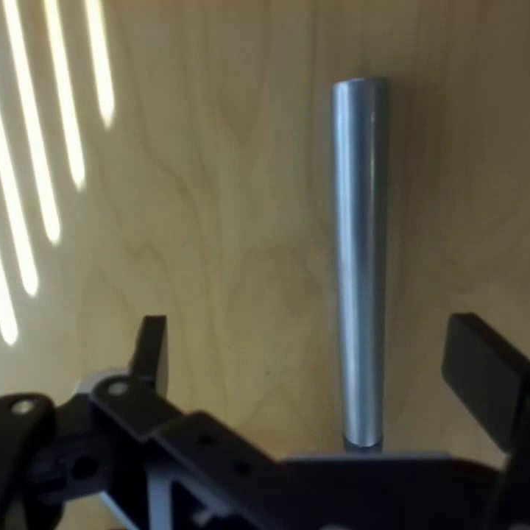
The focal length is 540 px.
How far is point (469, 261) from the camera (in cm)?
23.3
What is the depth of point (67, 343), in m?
0.29
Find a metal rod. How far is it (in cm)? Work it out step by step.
Position in the image: (361, 258)
Edges: (336, 264), (385, 264)
Size in pixels = 385 - 336 = 49 px
Real size ≈ 2.0 cm
Depth = focal length · real size / size in pixels = 540 · 2.0 / 49 = 22.0 cm
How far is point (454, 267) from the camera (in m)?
0.23
